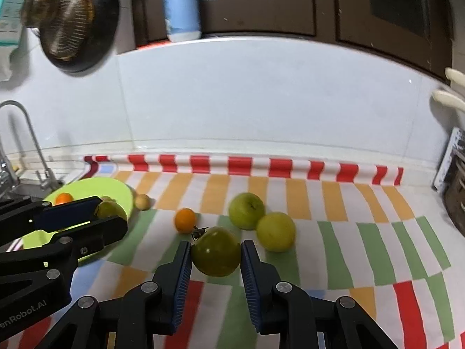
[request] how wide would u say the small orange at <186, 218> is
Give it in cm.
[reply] 3.1 centimeters
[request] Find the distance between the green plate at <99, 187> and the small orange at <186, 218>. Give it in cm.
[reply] 21.7 centimeters
